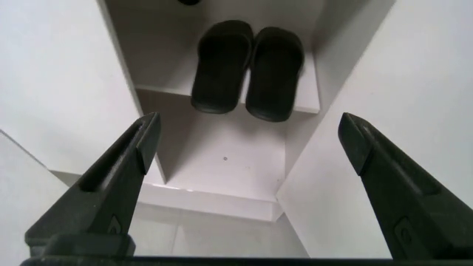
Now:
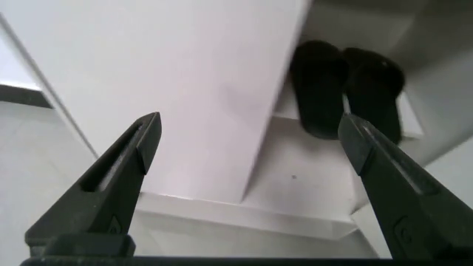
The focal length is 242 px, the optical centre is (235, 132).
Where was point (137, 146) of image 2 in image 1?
on the gripper
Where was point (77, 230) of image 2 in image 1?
on the gripper
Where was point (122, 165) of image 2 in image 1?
on the gripper
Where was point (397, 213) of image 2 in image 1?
on the gripper
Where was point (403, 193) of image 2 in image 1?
on the gripper
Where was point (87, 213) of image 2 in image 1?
on the gripper
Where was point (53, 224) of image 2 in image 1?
on the gripper
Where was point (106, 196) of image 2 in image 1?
on the gripper
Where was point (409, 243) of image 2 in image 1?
on the gripper
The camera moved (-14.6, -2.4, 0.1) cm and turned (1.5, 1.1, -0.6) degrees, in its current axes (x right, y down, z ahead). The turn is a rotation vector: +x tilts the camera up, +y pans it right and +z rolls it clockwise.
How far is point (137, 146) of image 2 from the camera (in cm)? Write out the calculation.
In image 1: it moves with the camera, so can't triangulate
Depth by eye ≈ 9.9 cm
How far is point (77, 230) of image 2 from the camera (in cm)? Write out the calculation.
In image 1: it moves with the camera, so can't triangulate
Depth by eye ≈ 6.4 cm
